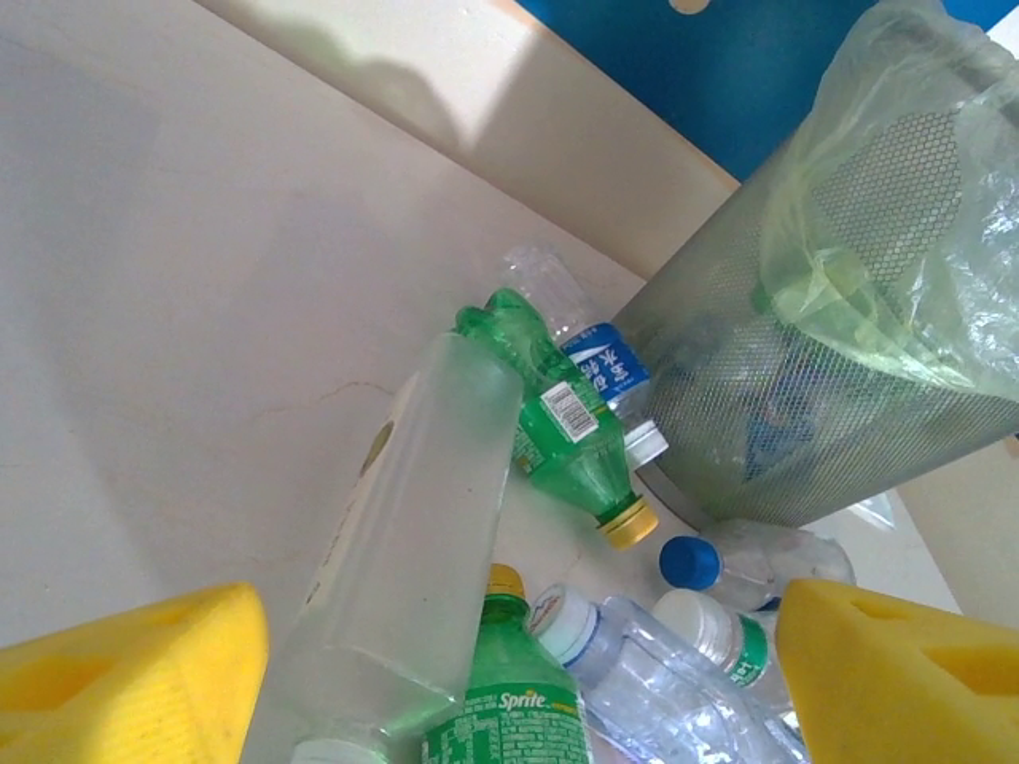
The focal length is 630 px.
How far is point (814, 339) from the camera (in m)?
0.340
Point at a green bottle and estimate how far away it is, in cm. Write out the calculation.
Pixel: (570, 452)
Endpoints: (467, 307), (640, 538)
Span in pixels = √((640 - 467)² + (538 - 307)²) = 289 px
Physical span ≈ 15.7 cm
Distance = focal length · physical span / span in pixels = 630 · 15.7 / 289 = 34.2 cm
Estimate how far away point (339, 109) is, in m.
0.487
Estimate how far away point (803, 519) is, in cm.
43.2
